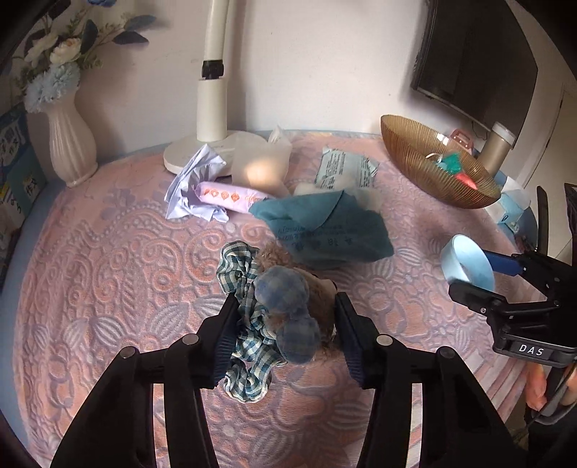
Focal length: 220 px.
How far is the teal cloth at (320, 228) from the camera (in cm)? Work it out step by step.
Physical size ≈ 6.3 cm
Edge pixels: (317, 194), (325, 268)
Size in the image = √((325 - 317)² + (268 - 194)²) = 74 px
Distance from the camera = focal length · physical size / size in the image = 220 · 6.3 / 74 = 18.7 cm
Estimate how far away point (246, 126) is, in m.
0.39
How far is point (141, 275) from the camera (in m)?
0.16
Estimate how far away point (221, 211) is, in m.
0.20
